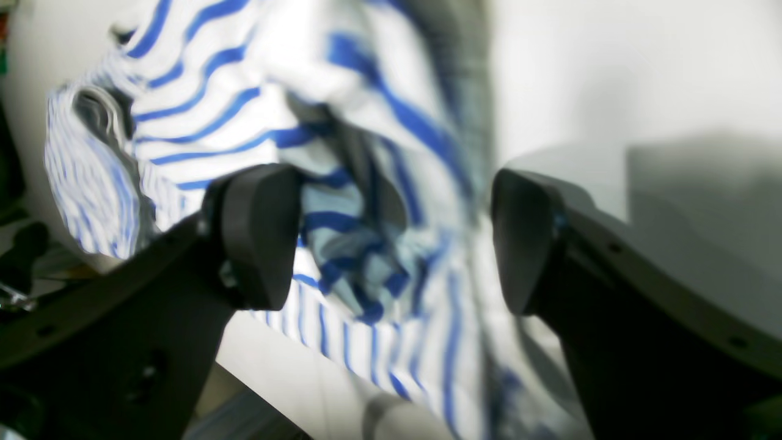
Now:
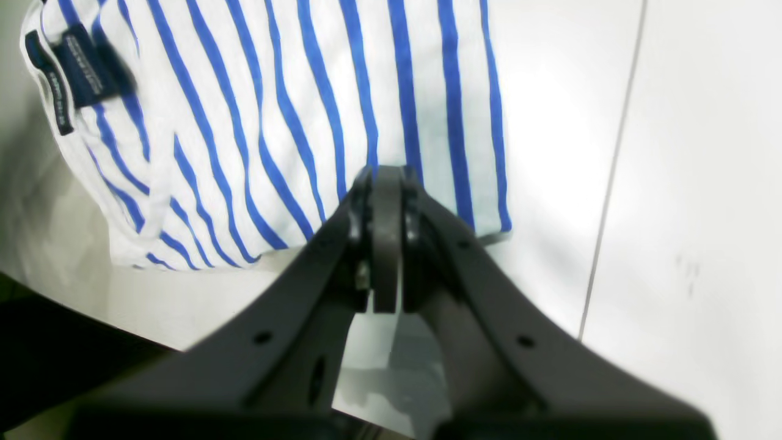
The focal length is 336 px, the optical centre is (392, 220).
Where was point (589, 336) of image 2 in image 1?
[318, 357]
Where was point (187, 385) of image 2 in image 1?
on the gripper
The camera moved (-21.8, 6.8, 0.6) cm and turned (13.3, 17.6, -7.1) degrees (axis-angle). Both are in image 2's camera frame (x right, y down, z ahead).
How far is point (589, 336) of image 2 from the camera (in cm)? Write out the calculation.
Same point in image 1: (318, 357)
Lens distortion: small
Corrected for the turn = (318, 357) rotated by (-13.3, -17.6, 7.1) degrees = (148, 469)
Disparity in x = 148 - 589 = -441 px
Pixels from centre = 148 - 392 = -244 px
Depth = (focal length * move right - pixels from centre * move ahead) / disparity = (336 * (-21.8) - (-244) * 0.6) / (-441) = (-7324.8 - (-146.4)) / (-441) = -7178.4 / (-441) = 16.3 cm
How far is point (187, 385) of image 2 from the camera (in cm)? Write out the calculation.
Same point in image 1: it moves with the camera, so can't triangulate
Depth by eye ~ 4.8 cm
